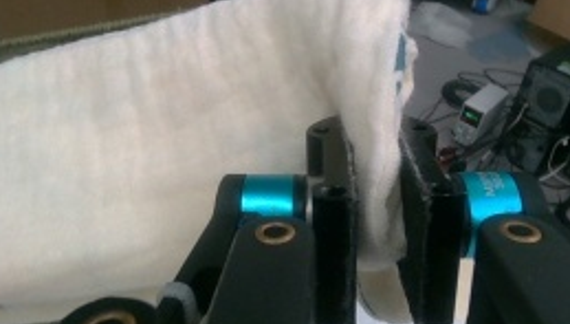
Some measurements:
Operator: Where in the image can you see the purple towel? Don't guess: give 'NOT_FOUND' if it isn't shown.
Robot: NOT_FOUND
